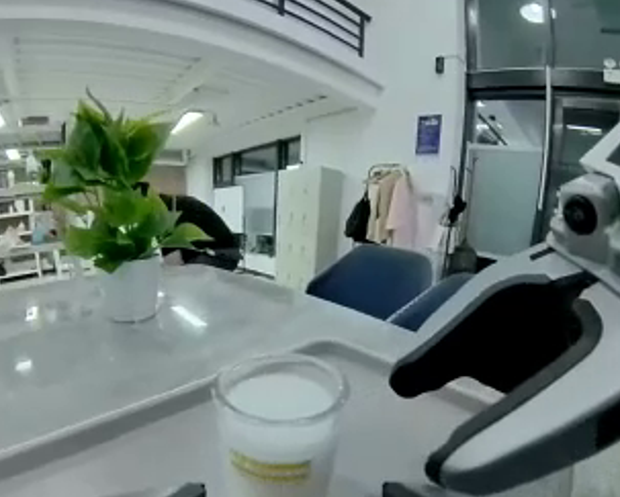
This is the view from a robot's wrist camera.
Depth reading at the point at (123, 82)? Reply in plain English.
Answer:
Depth: 3.45 m.
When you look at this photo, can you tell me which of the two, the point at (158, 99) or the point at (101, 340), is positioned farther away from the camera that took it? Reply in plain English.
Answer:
The point at (158, 99) lies farther out.
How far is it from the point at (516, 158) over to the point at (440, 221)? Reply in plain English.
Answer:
roughly 1.18 m
